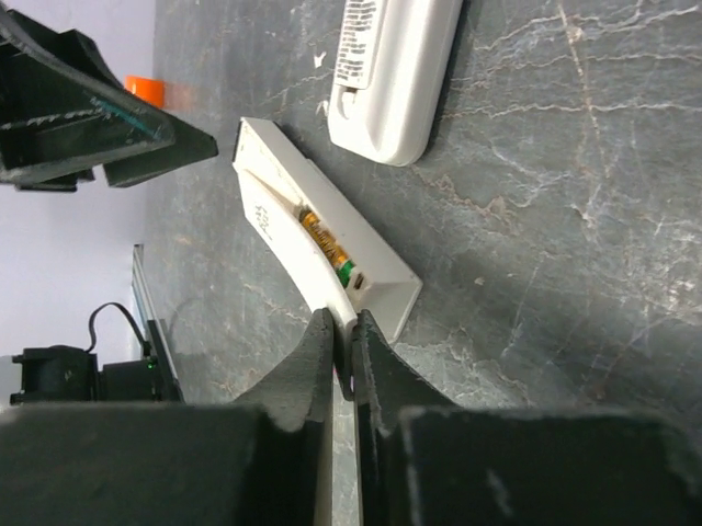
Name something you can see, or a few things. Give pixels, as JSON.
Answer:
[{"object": "gold-and-green battery", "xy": [326, 247]}]

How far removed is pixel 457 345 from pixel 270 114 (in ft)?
0.621

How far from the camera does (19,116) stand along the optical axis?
0.232 m

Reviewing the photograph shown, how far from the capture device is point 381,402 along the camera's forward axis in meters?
0.078

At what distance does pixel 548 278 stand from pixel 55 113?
0.239 meters

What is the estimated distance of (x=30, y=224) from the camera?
2.337 ft

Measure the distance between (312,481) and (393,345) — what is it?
0.419 feet

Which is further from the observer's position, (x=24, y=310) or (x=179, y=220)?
(x=24, y=310)

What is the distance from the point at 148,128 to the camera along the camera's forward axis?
0.234 metres

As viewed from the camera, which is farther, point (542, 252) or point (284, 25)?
point (284, 25)

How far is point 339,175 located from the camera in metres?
0.212

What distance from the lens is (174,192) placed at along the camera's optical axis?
511mm

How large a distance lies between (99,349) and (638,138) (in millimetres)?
927

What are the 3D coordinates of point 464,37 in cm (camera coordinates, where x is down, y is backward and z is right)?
(-6.9, -14.6, 3.5)

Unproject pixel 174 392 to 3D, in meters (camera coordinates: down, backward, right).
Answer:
(0.143, -0.520, -0.194)

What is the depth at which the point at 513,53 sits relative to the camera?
0.130 m

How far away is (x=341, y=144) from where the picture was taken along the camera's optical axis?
17.6 centimetres

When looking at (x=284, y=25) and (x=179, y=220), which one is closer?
(x=284, y=25)
